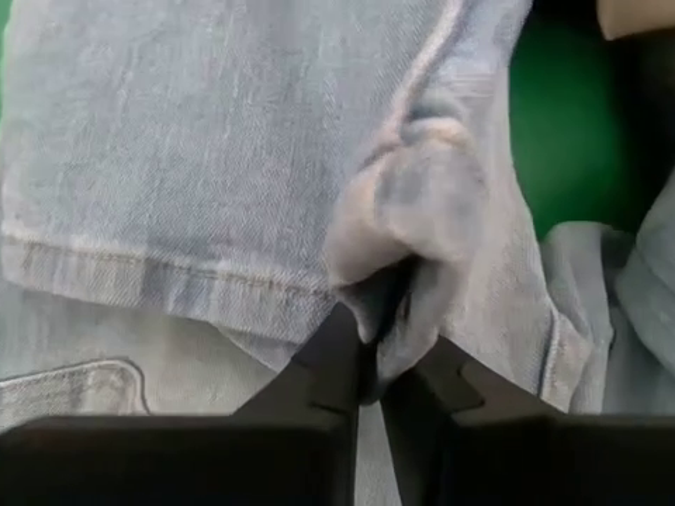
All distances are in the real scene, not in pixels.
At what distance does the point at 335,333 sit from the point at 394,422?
2.2 centimetres

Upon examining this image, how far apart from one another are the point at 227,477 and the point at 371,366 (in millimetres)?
50

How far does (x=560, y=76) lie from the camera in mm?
212

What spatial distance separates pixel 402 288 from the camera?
8.0cm

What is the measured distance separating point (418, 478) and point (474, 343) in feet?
0.199

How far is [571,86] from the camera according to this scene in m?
0.211

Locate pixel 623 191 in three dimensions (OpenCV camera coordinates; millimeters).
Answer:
(127, -27, 206)

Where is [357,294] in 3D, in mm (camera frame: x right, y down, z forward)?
(4, 7, 81)

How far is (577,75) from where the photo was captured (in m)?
0.212

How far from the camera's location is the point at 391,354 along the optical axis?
0.260 ft

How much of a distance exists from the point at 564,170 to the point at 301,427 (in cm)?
20.7

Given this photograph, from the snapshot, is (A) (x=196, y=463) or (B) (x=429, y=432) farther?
(B) (x=429, y=432)

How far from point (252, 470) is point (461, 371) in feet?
0.144

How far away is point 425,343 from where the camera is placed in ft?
0.254

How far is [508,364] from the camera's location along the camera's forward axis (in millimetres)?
138

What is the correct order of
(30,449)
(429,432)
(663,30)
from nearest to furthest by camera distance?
(30,449)
(429,432)
(663,30)

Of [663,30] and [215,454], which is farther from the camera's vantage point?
[663,30]

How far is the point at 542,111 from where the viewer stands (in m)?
0.209

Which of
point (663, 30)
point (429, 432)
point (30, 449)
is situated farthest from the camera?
point (663, 30)

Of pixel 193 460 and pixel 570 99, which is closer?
pixel 193 460

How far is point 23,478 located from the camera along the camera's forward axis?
0.034 metres

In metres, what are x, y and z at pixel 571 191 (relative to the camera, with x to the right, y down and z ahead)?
(0.103, -0.027, 0.205)

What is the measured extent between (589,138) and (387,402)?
17.5 cm
